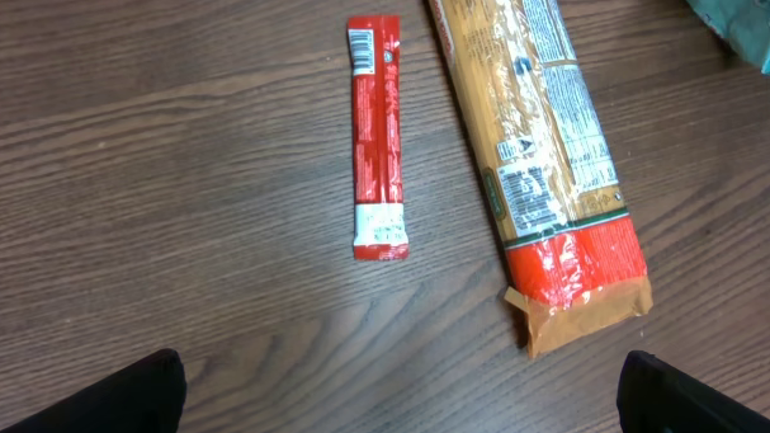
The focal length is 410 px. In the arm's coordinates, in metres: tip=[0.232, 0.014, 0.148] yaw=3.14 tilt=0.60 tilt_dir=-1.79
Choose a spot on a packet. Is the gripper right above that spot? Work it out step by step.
Packet: at (750, 28)
Where the gripper would land: (356, 315)
Gap right in the image ≈ 0.266 m
Gap up in the image ≈ 0.194 m
Image right, in the arm's axes = (cos(yaw), sin(yaw)) = (cos(3.14), sin(3.14)) = (-1.000, 0.002)
Image up, in the arm's axes = (-sin(yaw), cos(yaw)) = (-0.002, -1.000)
Move = gap right × image right + gap up × image up = 0.266 × (-1.000, 0.002) + 0.194 × (-0.002, -1.000) = (-0.266, -0.193) m
Target = tip + move = (0.232, 0.014) + (-0.266, -0.193) = (-0.034, -0.179) m
Distance to move = √((-0.266)² + (-0.193)²) = 0.329 m
Lined up (within 0.02 m)? 0.329 ≥ 0.02, so no
